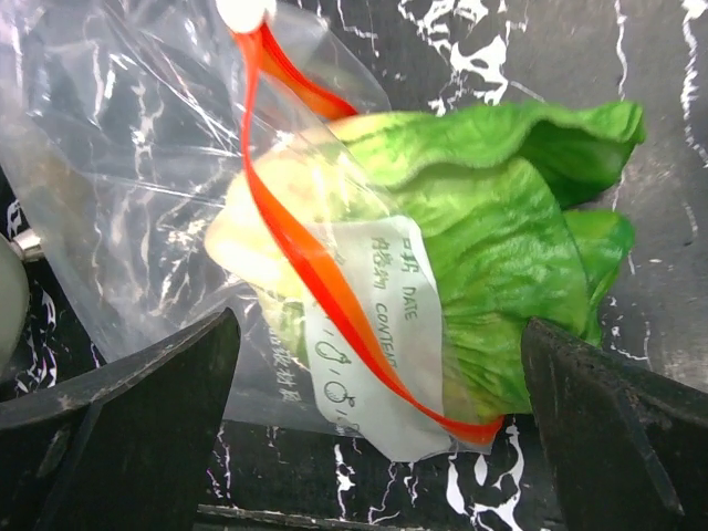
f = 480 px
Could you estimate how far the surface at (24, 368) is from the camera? 0.38 meters, roughly.
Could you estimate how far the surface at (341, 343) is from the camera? 0.16 meters, roughly.
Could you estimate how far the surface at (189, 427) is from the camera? 0.12 meters, roughly.
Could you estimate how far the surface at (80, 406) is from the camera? 0.08 meters, roughly.
